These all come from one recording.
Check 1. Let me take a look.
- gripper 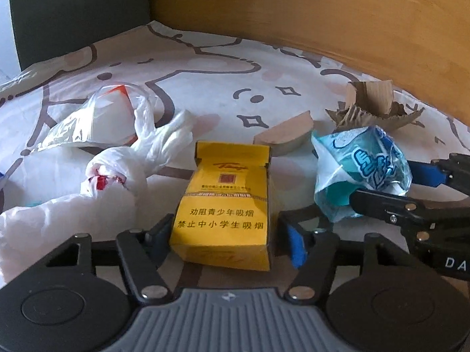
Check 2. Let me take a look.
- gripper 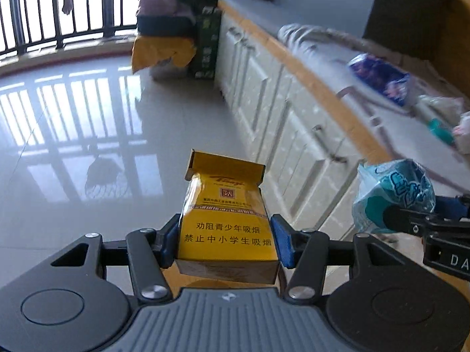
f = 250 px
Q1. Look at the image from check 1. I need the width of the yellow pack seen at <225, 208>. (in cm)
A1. 5.0 centimeters

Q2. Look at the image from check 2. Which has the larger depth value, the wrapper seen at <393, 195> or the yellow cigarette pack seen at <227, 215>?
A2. The wrapper

